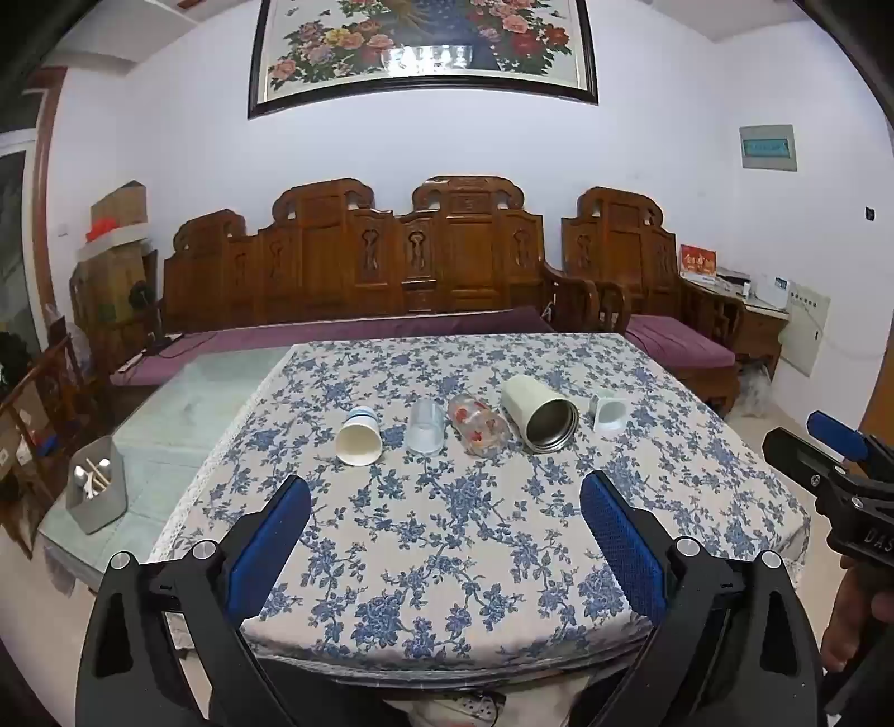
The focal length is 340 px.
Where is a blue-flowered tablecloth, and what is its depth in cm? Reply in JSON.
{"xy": [447, 532], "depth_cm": 38.0}
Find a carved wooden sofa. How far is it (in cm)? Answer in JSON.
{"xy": [403, 263], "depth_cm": 151.3}
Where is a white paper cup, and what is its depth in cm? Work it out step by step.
Location: (359, 437)
Opposite edges: (335, 436), (381, 436)
Apparent size = 381 − 335 = 46 px
Actual size ≈ 6.6 cm
Distance from the camera = focal length × actual size ÷ apparent size = 340 × 6.6 ÷ 46 = 48.8 cm
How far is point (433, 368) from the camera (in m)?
0.77
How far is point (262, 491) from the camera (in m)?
0.43
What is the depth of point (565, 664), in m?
0.26
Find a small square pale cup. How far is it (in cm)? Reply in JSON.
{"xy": [609, 414], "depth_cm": 53.4}
